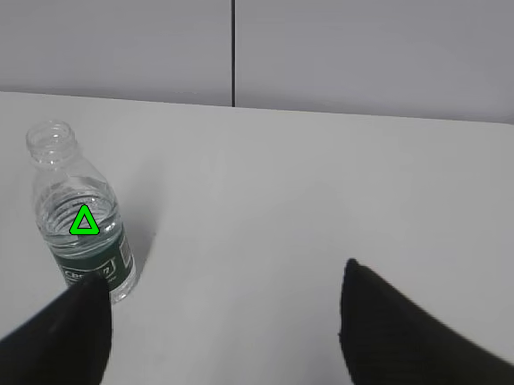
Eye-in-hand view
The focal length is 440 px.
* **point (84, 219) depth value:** 318 mm.
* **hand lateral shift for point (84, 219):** Left by 99 mm.
